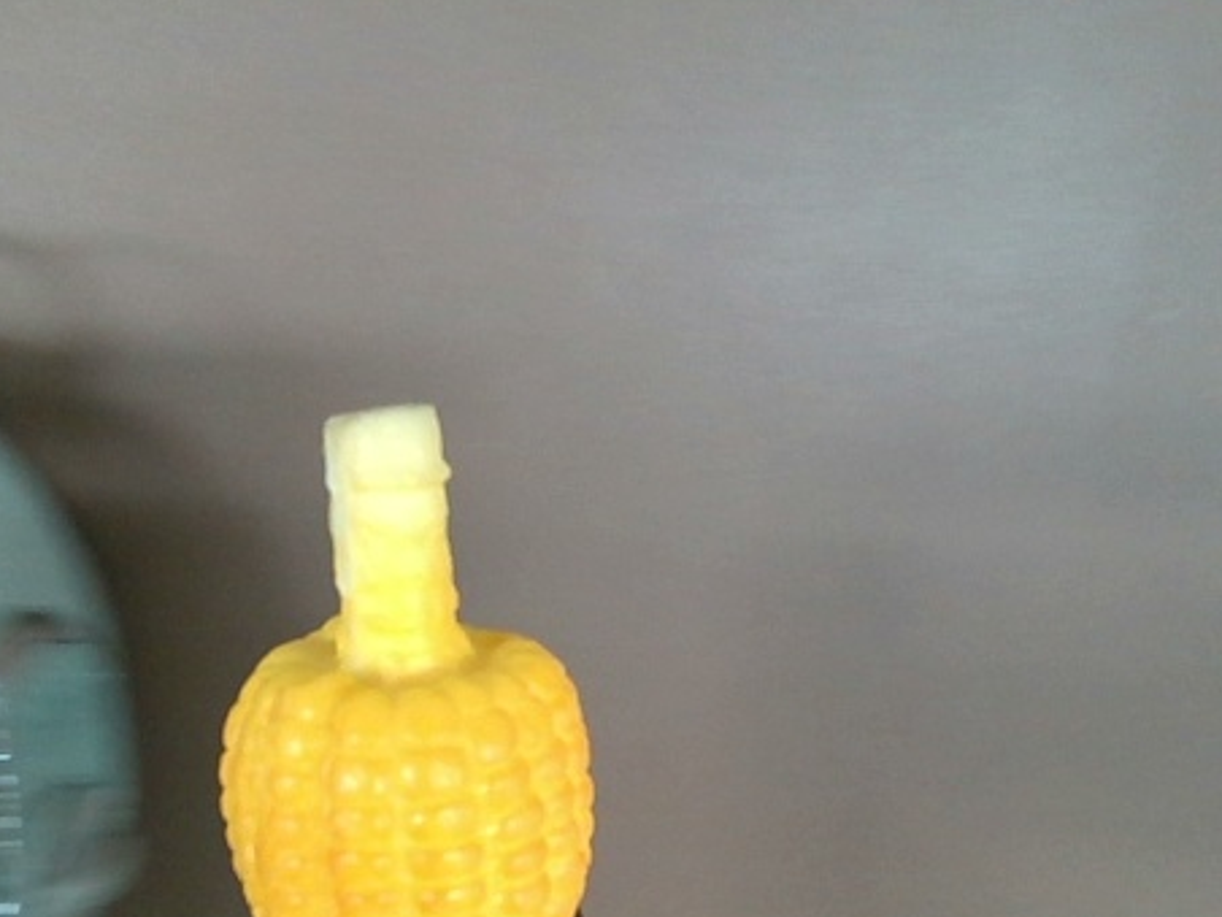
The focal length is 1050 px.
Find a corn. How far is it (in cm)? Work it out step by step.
Position in the image: (406, 745)
Opposite edges: (225, 811), (590, 811)
Span in the image = 590 - 225 = 365 px
True span ≈ 4.5 cm
Distance = focal length · true span / span in the image = 1050 · 4.5 / 365 = 12.9 cm
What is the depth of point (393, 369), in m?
0.325
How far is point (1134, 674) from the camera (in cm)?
35.0
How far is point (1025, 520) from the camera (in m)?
0.338
